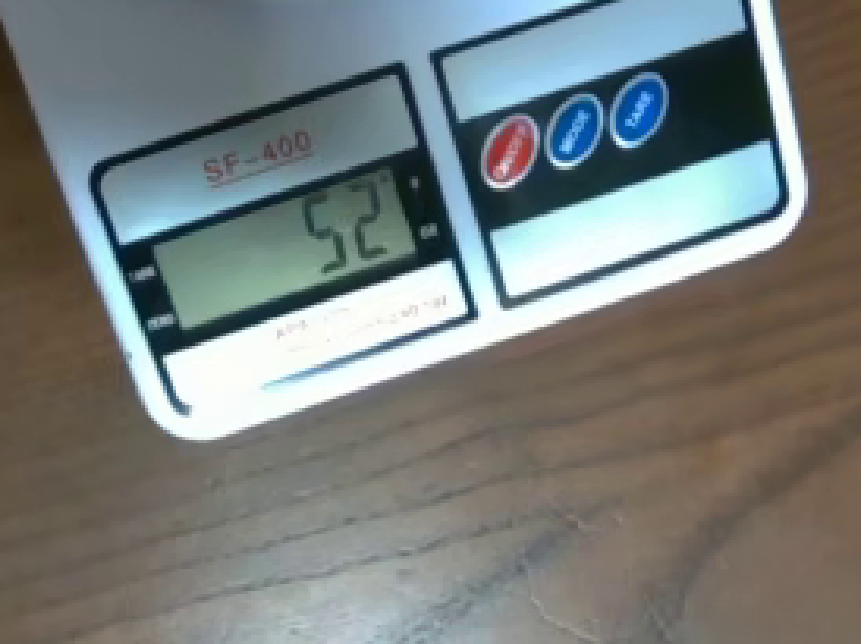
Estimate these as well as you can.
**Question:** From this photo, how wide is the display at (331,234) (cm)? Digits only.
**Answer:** 1.9

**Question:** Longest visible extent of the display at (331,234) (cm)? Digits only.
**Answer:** 5.1

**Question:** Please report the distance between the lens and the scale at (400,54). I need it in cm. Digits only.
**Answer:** 20.5

